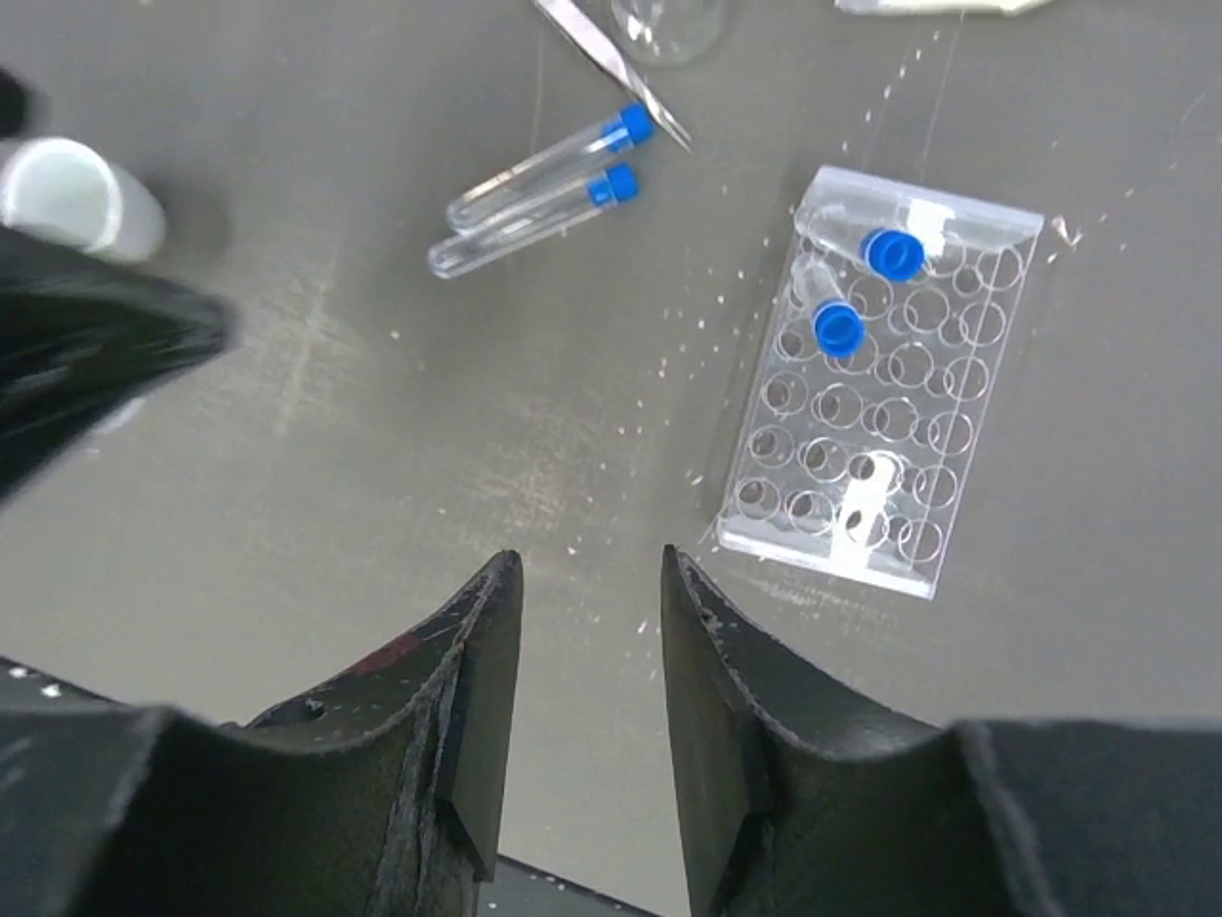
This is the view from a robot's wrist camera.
**A vertical partition drawn in the image halfway between the blue cap at (837, 323) and the tiny white round cup at (65, 195) splits the picture in two. Which part holds the blue cap at (837, 323): left or right?
A: right
B: left**
A: right

**In a left-right flipped copy of this picture, which side would the tiny white round cup at (65, 195) be on relative to the blue cap at (837, 323), left or right?
A: left
B: right**
B: right

